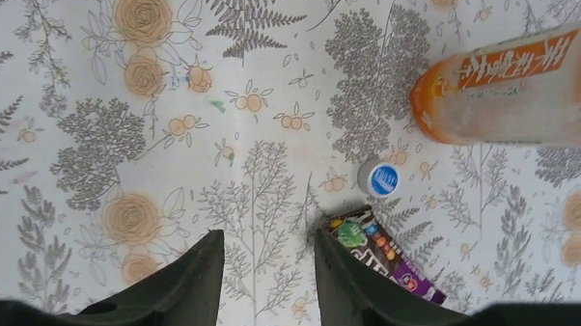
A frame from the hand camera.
| claw tip to the white cap at pixel 378,176 distance | 182 mm |
| the bottle at pixel 513,90 approach depth from the fingertips | 98 mm |
| L/R offset from the gripper to the bottle at pixel 513,90 | right 136 mm |
